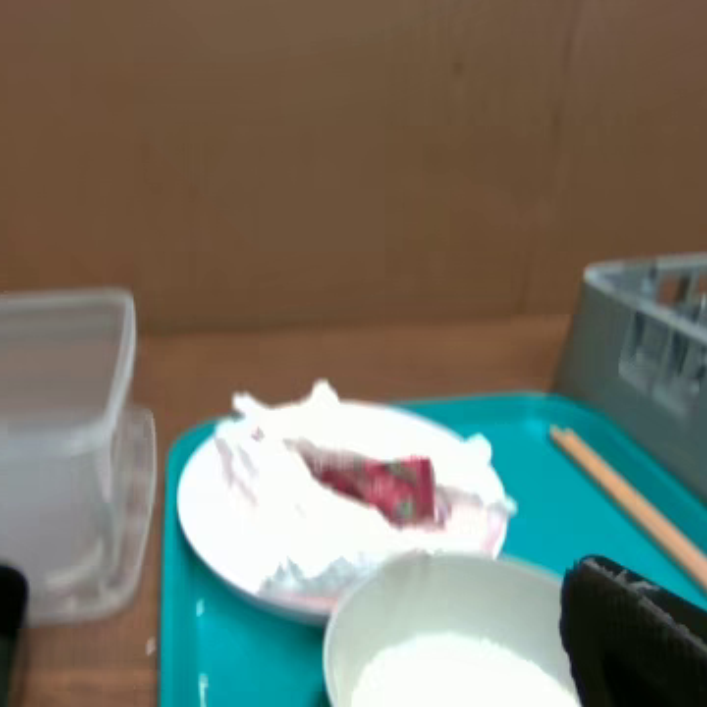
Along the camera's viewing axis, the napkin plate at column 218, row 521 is 0.360 meters out.
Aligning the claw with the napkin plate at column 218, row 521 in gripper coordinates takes 0.025 meters left and 0.170 meters down.
